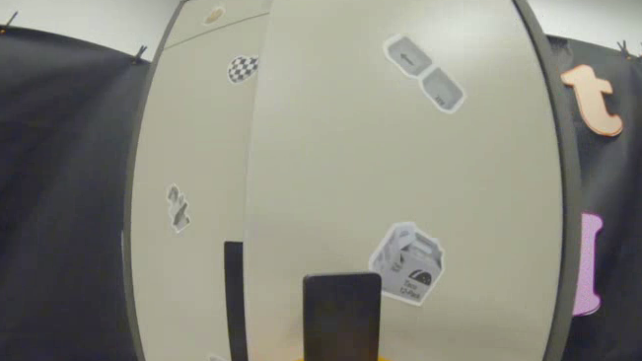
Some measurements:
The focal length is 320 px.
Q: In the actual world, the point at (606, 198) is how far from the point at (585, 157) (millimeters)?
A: 143
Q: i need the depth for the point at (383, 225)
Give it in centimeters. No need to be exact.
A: 14
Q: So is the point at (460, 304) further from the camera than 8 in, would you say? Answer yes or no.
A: No
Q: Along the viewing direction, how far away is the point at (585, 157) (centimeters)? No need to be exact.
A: 64
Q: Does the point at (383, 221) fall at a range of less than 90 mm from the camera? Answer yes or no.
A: No
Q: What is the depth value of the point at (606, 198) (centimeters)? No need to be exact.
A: 60
